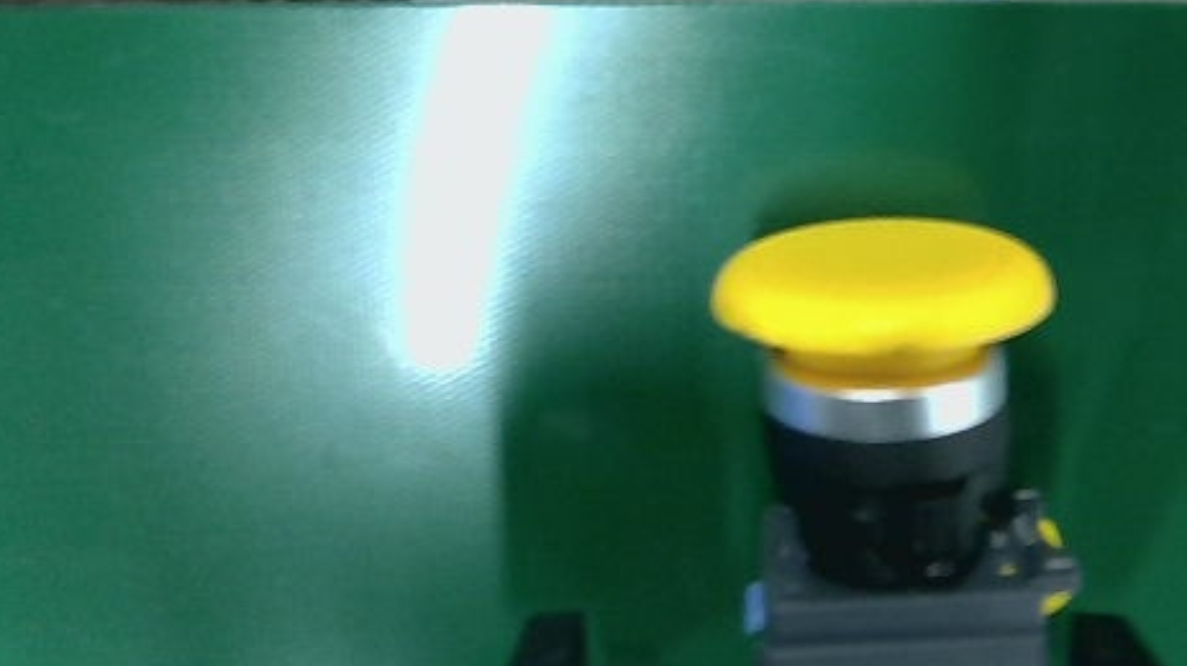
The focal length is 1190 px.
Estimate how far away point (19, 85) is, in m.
0.15
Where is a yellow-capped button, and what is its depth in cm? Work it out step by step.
Pixel: (888, 300)
Opposite edges: (711, 300), (1054, 300)
Size in the image = 1054 - 711 = 343 px
True size: about 4.4 cm
Distance from the camera = focal length * true size / size in the image = 1190 * 4.4 / 343 = 15.3 cm
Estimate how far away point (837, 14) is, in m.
0.15
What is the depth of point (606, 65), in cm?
15.5
